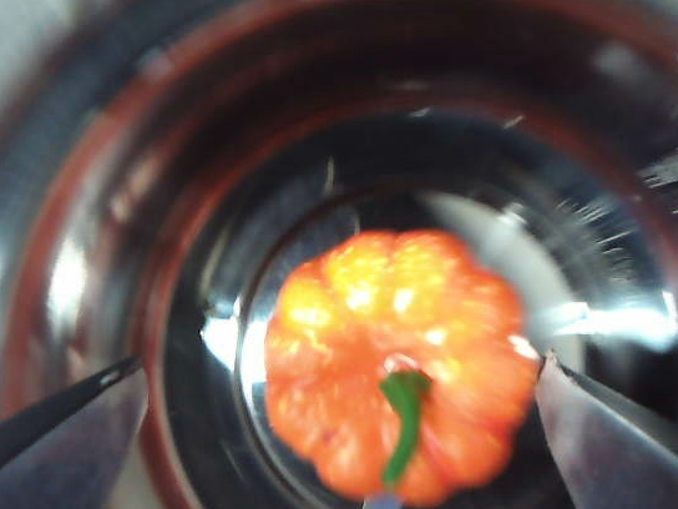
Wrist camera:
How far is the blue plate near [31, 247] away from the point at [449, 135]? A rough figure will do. I can't see the blue plate here.
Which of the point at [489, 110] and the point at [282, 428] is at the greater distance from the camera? The point at [489, 110] is more distant.
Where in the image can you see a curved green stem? [405, 397]
